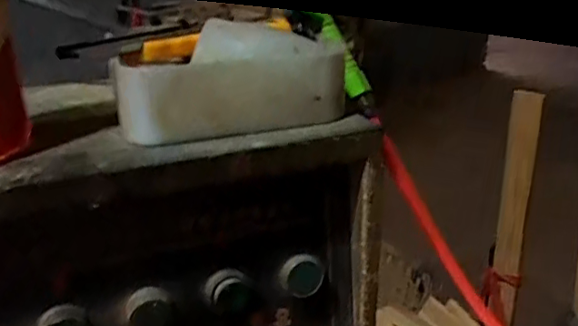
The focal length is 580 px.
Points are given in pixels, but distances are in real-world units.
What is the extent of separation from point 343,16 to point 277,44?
106 millimetres

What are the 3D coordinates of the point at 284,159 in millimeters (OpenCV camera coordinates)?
(-3, -2, 376)

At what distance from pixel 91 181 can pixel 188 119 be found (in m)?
0.07

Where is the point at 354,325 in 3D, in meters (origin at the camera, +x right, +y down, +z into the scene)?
(0.052, 0.128, 0.455)

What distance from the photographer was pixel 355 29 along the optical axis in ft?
1.50

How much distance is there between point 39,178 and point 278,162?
0.14m

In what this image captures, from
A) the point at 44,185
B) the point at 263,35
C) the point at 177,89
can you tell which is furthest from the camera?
the point at 263,35

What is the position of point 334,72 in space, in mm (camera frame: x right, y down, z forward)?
(32, -63, 406)

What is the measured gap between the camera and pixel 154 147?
1.214 feet

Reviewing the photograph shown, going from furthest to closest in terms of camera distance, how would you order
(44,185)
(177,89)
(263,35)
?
(263,35)
(177,89)
(44,185)

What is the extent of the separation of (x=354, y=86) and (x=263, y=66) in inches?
4.96

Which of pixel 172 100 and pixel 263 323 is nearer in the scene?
pixel 172 100

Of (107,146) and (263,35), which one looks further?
(263,35)

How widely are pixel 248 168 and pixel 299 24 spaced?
17.5 centimetres

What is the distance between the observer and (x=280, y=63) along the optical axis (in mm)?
385

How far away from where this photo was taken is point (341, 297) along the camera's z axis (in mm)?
448

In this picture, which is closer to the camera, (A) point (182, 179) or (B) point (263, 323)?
(A) point (182, 179)

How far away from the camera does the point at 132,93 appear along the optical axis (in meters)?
0.36

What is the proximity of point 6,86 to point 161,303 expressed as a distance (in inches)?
6.53

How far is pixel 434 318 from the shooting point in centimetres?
127.0

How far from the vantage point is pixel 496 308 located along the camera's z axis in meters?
1.21

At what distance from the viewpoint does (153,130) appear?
367 mm

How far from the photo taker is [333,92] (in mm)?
409
